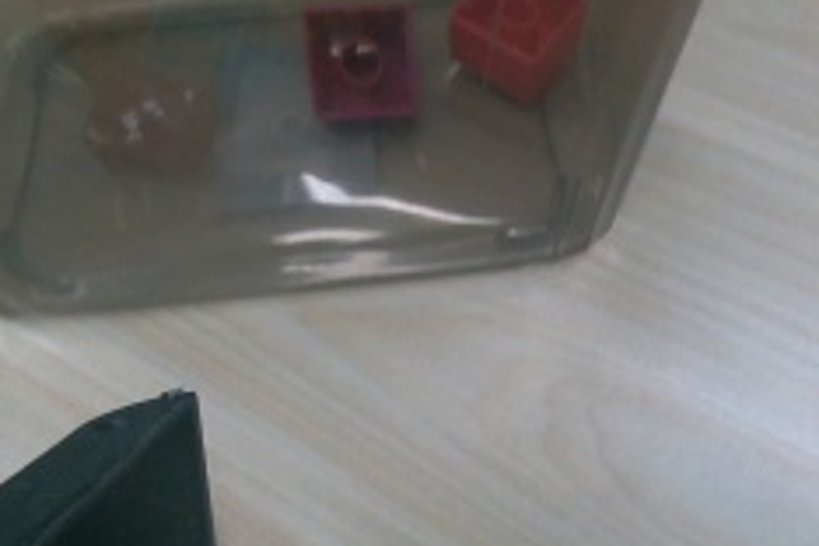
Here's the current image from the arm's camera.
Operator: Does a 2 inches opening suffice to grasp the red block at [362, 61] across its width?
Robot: yep
